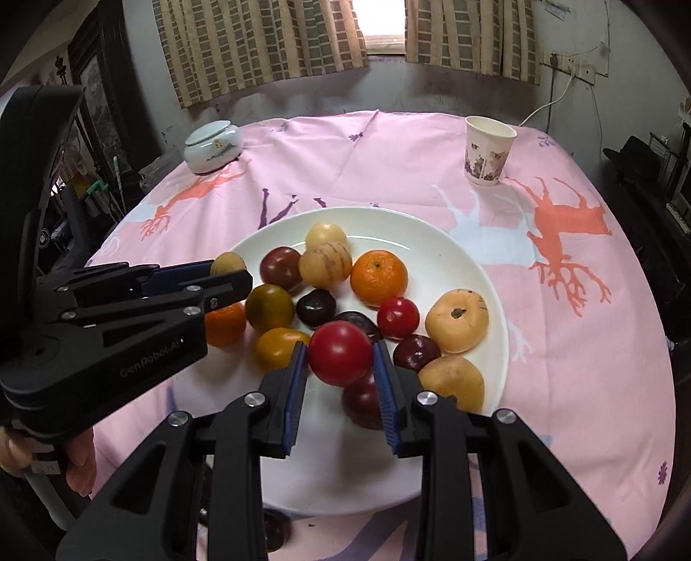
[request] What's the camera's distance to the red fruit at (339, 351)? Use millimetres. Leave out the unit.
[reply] 114
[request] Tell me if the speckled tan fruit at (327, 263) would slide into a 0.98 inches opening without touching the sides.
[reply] no
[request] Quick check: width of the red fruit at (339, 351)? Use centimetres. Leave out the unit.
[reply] 2.9
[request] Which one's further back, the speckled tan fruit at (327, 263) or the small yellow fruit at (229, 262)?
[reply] speckled tan fruit
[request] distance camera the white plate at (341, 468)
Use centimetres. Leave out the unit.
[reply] 14.0
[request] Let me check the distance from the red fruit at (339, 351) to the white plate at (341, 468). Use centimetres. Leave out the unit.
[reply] 9.2
